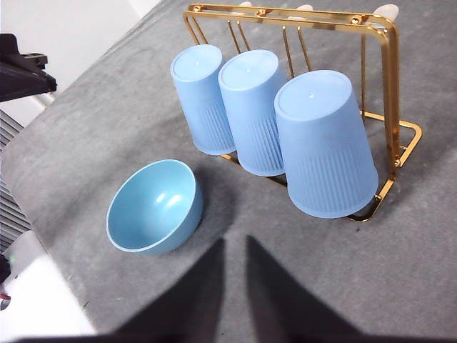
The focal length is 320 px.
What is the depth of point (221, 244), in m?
0.368
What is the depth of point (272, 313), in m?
0.075
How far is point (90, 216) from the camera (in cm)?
49.0
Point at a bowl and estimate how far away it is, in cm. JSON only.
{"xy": [153, 207], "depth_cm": 42.2}
